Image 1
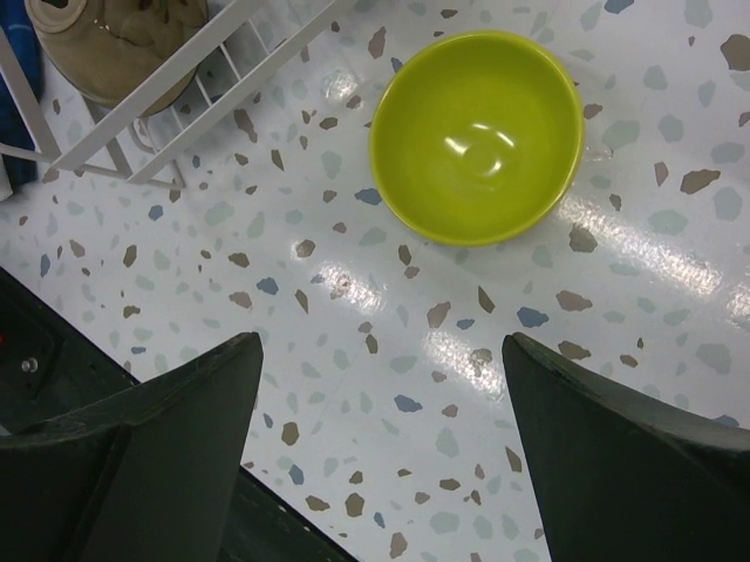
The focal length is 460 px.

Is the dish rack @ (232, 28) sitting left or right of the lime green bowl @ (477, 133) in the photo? left
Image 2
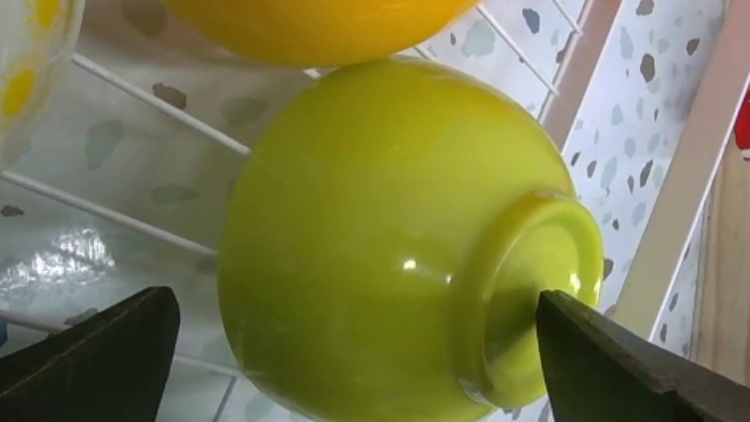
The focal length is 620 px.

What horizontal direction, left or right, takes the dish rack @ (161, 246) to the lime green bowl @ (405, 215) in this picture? right
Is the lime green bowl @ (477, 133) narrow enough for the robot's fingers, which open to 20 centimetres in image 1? yes
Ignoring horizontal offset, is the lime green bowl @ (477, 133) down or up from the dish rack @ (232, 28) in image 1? down
